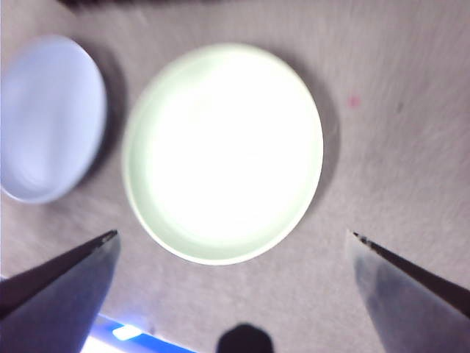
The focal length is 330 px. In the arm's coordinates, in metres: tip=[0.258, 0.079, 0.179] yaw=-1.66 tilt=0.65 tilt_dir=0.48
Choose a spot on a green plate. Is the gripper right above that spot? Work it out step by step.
Green plate: at (224, 151)
Going straight down, the gripper lands at: (311, 235)
Error right in the image ≈ -0.083 m
Error up in the image ≈ 0.081 m
Image right, in the arm's axes = (cos(yaw), sin(yaw)) = (cos(-1.66), sin(-1.66)) = (-0.089, -0.996)
Image up, in the arm's axes = (-sin(yaw), cos(yaw)) = (0.996, -0.089)
Move = error right * image right + error up * image up = -0.083 * (-0.089, -0.996) + 0.081 * (0.996, -0.089) = (0.088, 0.075) m
Goal = tip + move = (0.258, 0.079) + (0.088, 0.075) = (0.346, 0.154) m
Length of the move = sqrt(0.088^2 + 0.075^2) = 0.116 m
Lined up (within 0.02 m)? 0.116 >= 0.02, so no
